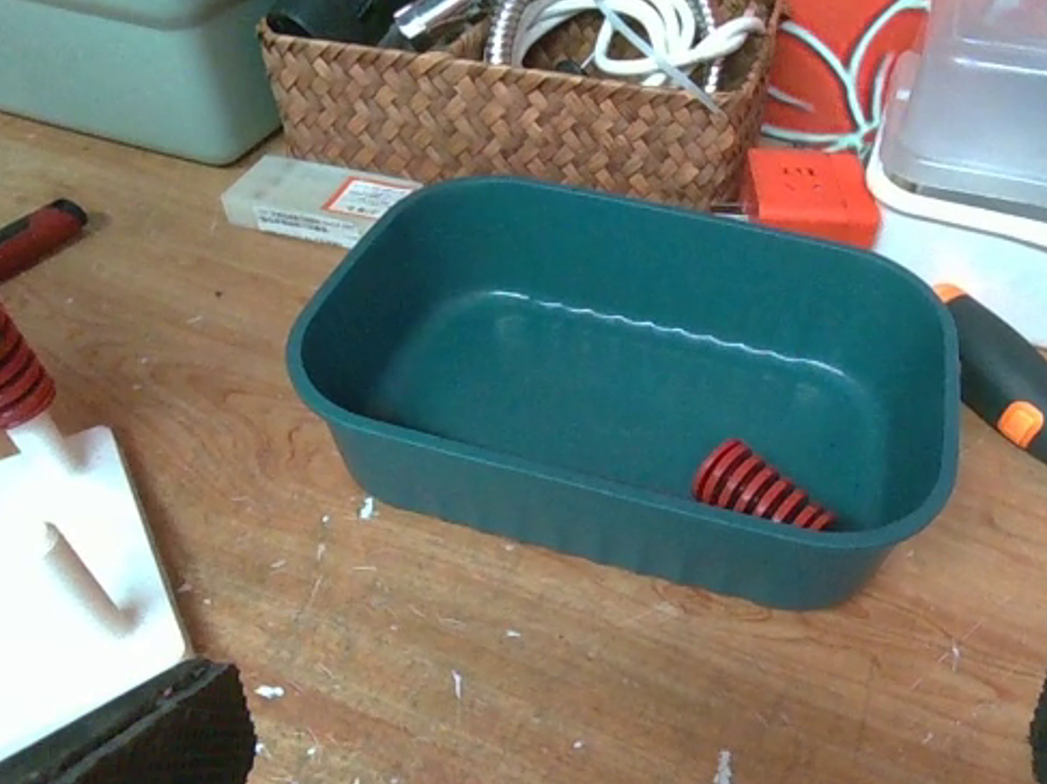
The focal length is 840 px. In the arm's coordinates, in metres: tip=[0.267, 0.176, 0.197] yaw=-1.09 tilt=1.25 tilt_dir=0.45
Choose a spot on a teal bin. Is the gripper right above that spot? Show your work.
Teal bin: at (527, 357)
Where the gripper would land: below the image
Offset right in the image ≈ -0.043 m
Offset up in the image ≈ 0.250 m
Image right, in the arm's axes = (cos(yaw), sin(yaw)) = (cos(-1.09), sin(-1.09)) = (0.462, -0.887)
Image up, in the arm's axes = (-sin(yaw), cos(yaw)) = (0.887, 0.462)
Move = offset right × image right + offset up × image up = -0.043 × (0.462, -0.887) + 0.250 × (0.887, 0.462) = (0.202, 0.154) m
New position = tip + move = (0.267, 0.176) + (0.202, 0.154) = (0.469, 0.330) m
Distance to move = √(0.202² + 0.154²) = 0.254 m
Lined up (within 0.02 m)? 0.254 ≥ 0.02, so no
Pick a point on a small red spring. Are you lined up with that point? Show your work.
Small red spring: at (738, 482)
Where the gripper would land: below the image
Offset right in the image ≈ 0.047 m
Offset up in the image ≈ 0.161 m
Image right, in the arm's axes = (cos(yaw), sin(yaw)) = (cos(-1.09), sin(-1.09)) = (0.462, -0.887)
Image up, in the arm's axes = (-sin(yaw), cos(yaw)) = (0.887, 0.462)
Move = offset right × image right + offset up × image up = 0.047 × (0.462, -0.887) + 0.161 × (0.887, 0.462) = (0.165, 0.033) m
New position = tip + move = (0.267, 0.176) + (0.165, 0.033) = (0.432, 0.209) m
Distance to move = √(0.165² + 0.033²) = 0.168 m
Lined up (within 0.02 m)? 0.168 ≥ 0.02, so no
